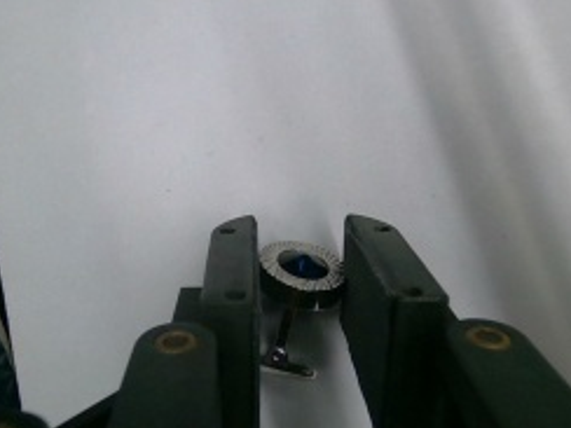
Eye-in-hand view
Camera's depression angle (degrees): 79
